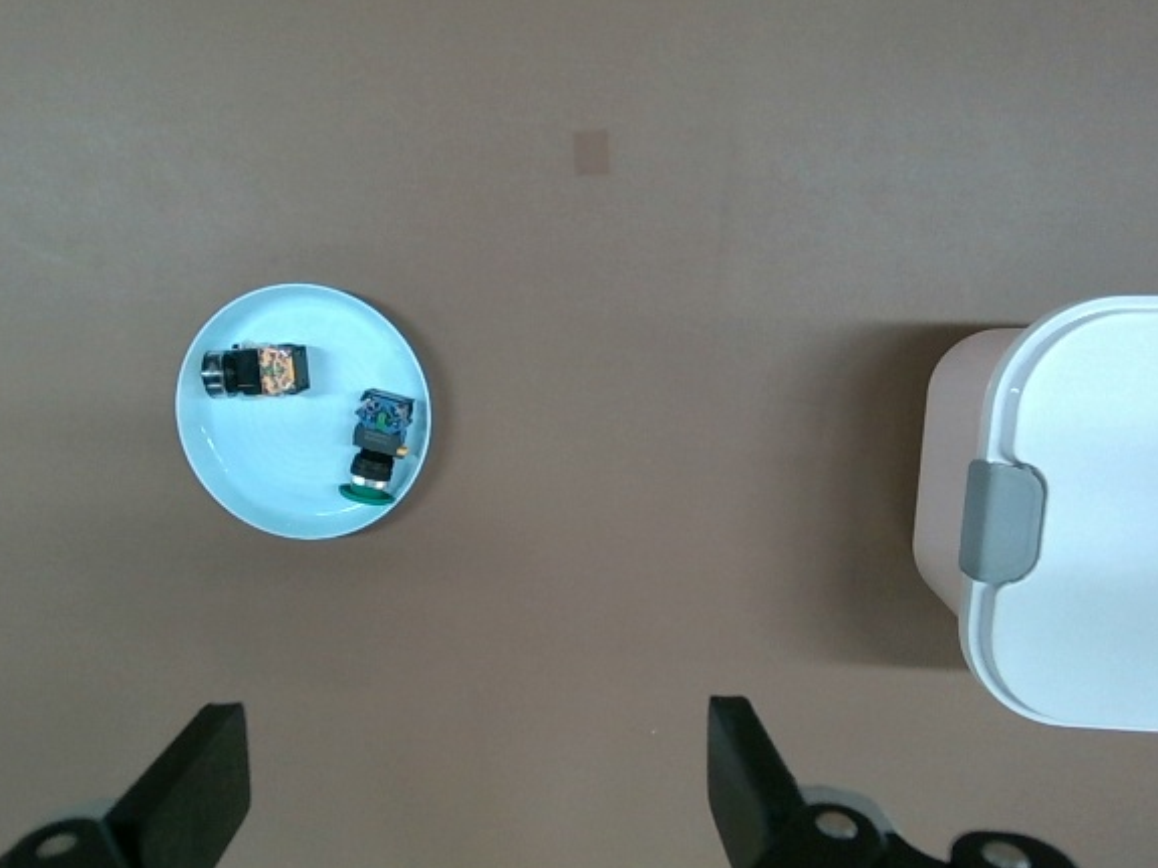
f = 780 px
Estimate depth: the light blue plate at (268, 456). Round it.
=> 0.58 metres
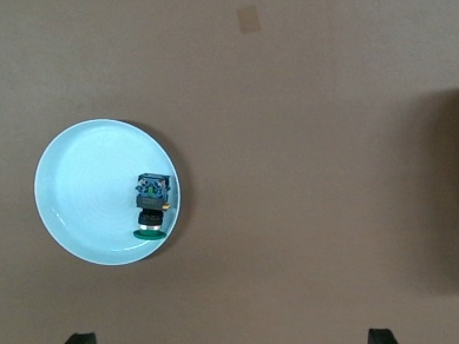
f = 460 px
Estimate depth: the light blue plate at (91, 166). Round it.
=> 0.58 metres
